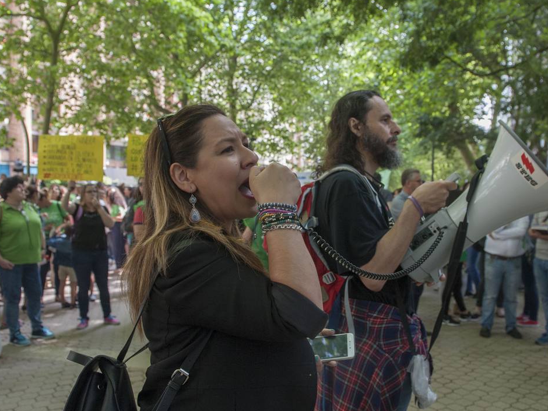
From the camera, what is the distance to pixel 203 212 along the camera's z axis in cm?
150

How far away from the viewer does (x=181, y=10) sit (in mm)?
12192

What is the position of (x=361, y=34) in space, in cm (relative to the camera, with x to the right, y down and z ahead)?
(234, -458, 1451)

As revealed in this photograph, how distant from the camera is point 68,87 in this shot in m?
16.1

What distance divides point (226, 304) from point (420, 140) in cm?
1632

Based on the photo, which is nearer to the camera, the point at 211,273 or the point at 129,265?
the point at 211,273

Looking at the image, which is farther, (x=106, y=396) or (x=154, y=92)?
(x=154, y=92)

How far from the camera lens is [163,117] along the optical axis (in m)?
1.63

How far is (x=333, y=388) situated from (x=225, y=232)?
1147 millimetres

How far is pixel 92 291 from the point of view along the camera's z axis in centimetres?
1029

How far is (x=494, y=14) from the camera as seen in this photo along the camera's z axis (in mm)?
11170

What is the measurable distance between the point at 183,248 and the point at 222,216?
0.24 m

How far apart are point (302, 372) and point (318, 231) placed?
898 mm

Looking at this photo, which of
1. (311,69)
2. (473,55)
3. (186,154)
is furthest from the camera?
(311,69)

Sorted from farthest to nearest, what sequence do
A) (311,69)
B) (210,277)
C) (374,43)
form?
(311,69) → (374,43) → (210,277)

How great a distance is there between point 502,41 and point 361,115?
11186 millimetres

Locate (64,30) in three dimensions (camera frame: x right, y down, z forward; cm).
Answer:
(-521, -436, 1374)

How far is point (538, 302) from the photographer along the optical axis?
7351 mm

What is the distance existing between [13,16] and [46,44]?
115 centimetres

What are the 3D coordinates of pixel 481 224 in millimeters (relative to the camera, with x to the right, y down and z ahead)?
(767, 71, 1980)

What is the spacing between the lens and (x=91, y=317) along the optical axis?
8256 mm

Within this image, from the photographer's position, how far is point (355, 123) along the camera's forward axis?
8.02 ft

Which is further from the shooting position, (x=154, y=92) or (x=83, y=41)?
(x=154, y=92)
